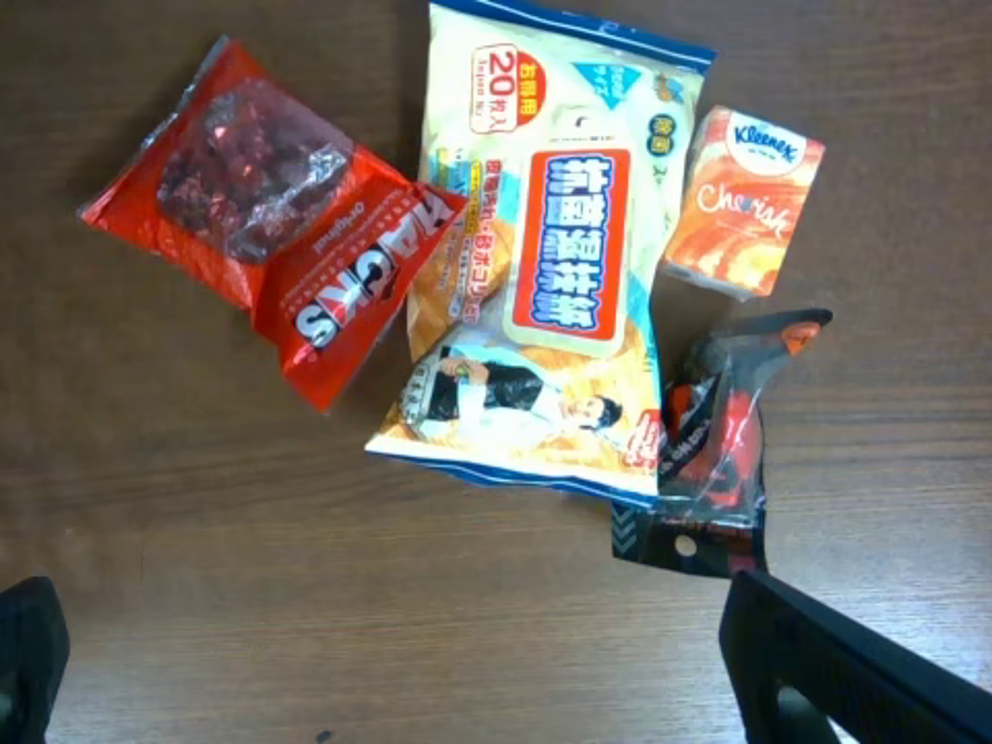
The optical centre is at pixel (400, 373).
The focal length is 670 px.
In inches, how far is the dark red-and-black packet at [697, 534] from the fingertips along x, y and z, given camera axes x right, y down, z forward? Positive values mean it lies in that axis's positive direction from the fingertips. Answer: (5.7, 1.7, 8.8)
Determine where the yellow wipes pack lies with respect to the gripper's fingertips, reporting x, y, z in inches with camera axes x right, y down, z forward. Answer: (3.0, -6.2, 7.9)
